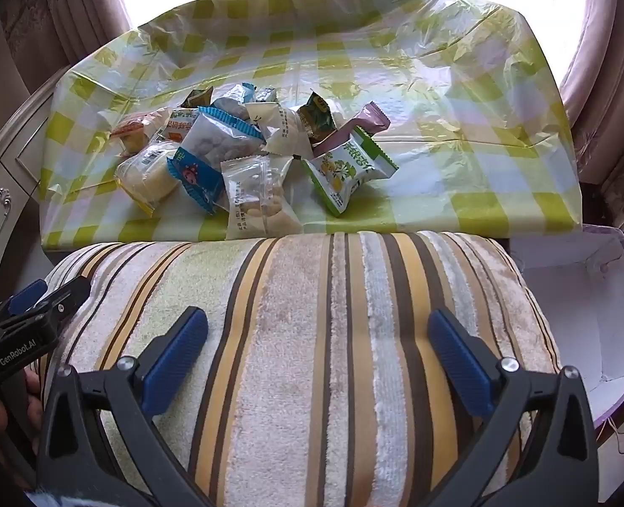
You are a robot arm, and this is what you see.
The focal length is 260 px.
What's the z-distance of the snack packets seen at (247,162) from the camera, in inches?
8.0 inches
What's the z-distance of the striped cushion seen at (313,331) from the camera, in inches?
4.2 inches
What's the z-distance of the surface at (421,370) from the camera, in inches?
3.5 inches
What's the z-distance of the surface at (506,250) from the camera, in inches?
8.0 inches
